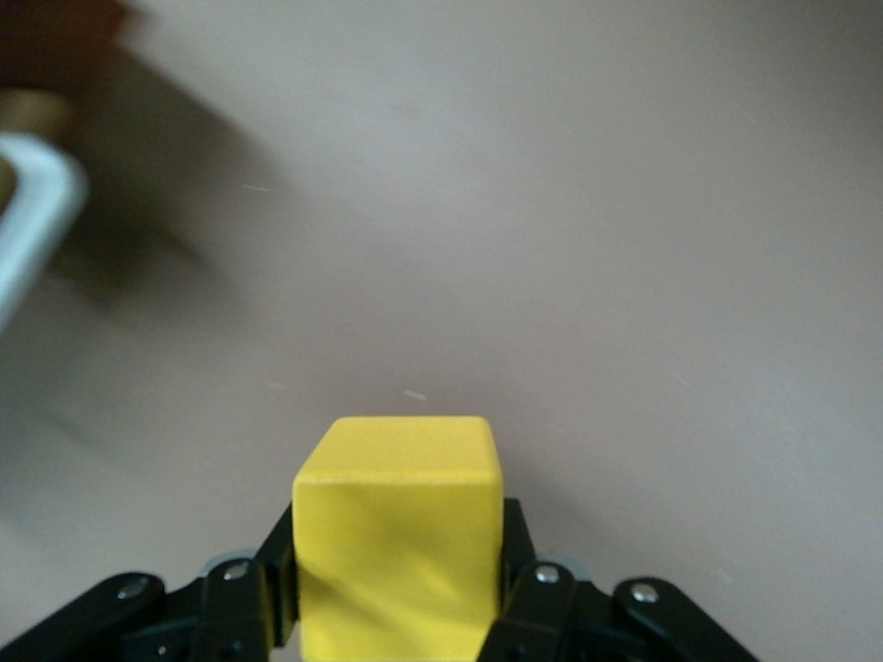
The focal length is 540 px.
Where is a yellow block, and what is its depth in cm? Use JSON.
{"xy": [396, 495], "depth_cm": 13.1}
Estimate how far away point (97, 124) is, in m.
0.393
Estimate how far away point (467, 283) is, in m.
0.392
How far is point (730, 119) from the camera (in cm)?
37.2
